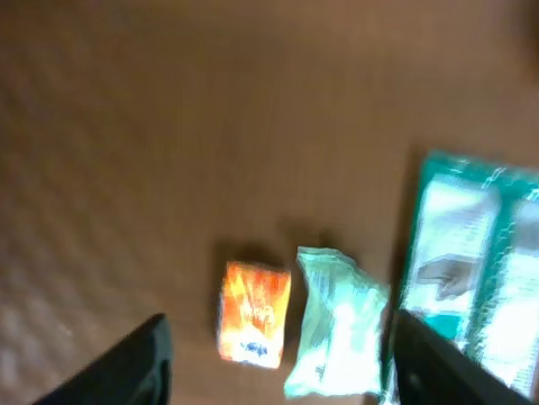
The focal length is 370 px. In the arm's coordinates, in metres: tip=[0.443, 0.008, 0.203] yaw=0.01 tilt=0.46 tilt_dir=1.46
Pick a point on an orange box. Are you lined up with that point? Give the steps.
Orange box: at (255, 313)
Spot straight below the gripper: (267, 241)
Offset right in the picture ≈ -0.010 m
Offset up in the picture ≈ -0.053 m
Picture right, in the arm's axes = (cos(yaw), sin(yaw)) = (cos(0.01), sin(0.01)) = (1.000, 0.010)
Picture up, in the arm's axes = (-sin(yaw), cos(yaw)) = (-0.010, 1.000)
Move = offset right × picture right + offset up × picture up = -0.010 × (1.000, 0.010) + (-0.053) × (-0.010, 1.000) = (-0.009, -0.053) m
Goal = tip + move = (0.443, 0.008) + (-0.009, -0.053) = (0.434, -0.045) m
Length of the move = √((-0.009)² + (-0.053)²) = 0.054 m
Lined up (within 0.02 m)? 0.054 ≥ 0.02, so no
